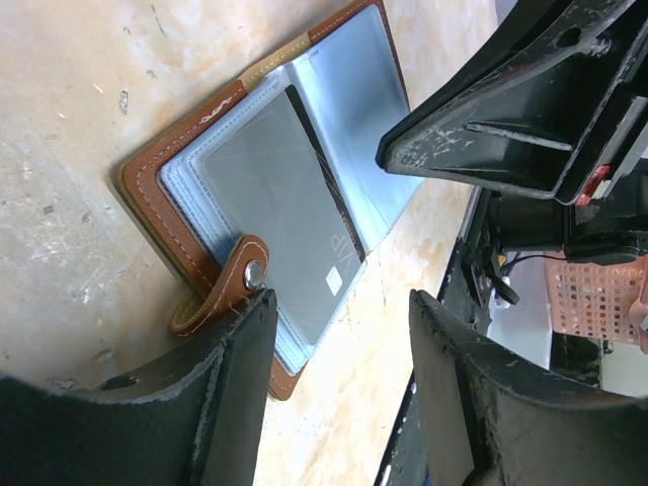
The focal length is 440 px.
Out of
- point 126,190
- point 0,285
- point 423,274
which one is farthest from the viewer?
point 423,274

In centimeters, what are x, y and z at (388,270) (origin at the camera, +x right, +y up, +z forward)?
(3.7, -1.6, 25.3)

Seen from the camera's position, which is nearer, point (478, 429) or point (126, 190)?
point (478, 429)

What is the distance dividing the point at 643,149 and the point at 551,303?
0.78 meters

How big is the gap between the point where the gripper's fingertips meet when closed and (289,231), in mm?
31

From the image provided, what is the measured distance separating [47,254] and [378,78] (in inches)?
6.28

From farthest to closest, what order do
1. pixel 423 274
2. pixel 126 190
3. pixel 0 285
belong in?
pixel 423 274 > pixel 126 190 > pixel 0 285

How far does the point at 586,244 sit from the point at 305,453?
1.027 feet

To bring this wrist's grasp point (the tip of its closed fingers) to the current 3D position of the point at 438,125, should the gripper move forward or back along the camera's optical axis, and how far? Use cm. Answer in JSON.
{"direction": "forward", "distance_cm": 1.9}

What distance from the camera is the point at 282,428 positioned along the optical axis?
17.1cm

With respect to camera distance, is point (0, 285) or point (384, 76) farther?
point (384, 76)

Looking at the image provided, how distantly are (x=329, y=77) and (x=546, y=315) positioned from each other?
82.0 centimetres

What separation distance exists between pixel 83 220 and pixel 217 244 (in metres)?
0.04

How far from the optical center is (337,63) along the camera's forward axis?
17.9 cm

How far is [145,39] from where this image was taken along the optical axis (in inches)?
4.80

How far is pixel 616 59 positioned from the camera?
0.16 m

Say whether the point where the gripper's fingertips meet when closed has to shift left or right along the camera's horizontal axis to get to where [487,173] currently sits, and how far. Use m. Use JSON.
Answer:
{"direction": "right", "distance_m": 0.067}

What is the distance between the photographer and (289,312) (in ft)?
0.53

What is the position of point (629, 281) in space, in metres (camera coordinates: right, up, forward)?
(0.533, -0.068, 0.738)

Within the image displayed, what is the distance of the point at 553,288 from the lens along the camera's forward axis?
839mm

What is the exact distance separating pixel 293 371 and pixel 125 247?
0.264 ft

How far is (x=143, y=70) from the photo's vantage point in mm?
121

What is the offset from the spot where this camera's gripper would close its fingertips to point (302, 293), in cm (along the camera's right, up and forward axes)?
(-1.3, 0.0, 1.7)

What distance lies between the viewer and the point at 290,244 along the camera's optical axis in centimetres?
15.9

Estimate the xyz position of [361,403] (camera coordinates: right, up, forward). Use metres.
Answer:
(0.020, -0.082, 0.224)

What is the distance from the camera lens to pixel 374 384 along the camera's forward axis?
236 millimetres

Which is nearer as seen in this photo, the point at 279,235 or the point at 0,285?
the point at 0,285
